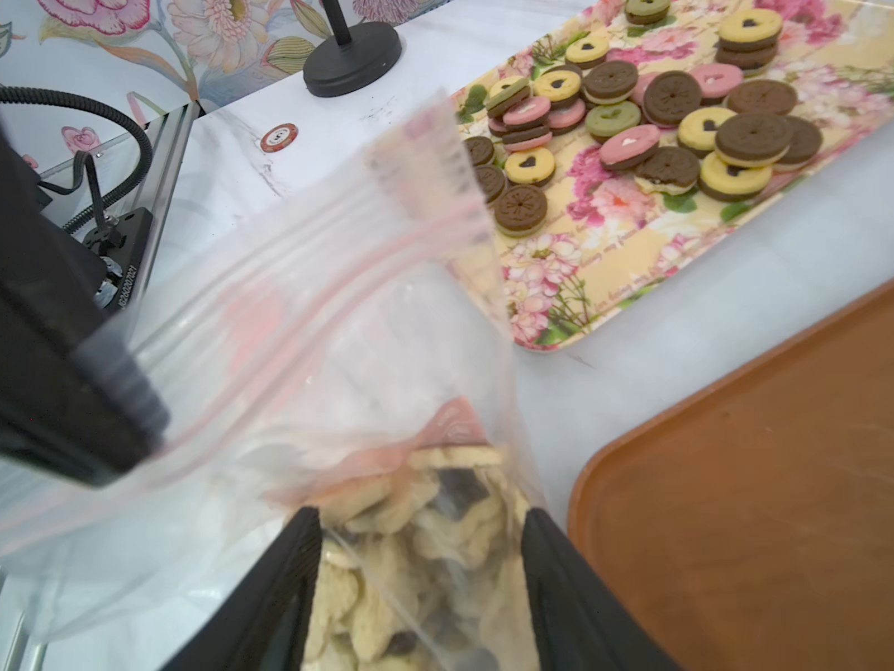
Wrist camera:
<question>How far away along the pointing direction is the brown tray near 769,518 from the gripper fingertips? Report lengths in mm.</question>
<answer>24 mm</answer>
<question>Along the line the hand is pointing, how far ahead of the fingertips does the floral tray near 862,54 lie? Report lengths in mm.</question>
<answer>200 mm</answer>
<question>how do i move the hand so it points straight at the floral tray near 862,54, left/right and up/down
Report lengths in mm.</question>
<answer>257 mm right and 120 mm up</answer>
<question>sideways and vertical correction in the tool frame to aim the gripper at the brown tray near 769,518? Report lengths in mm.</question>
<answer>118 mm right and 24 mm down</answer>
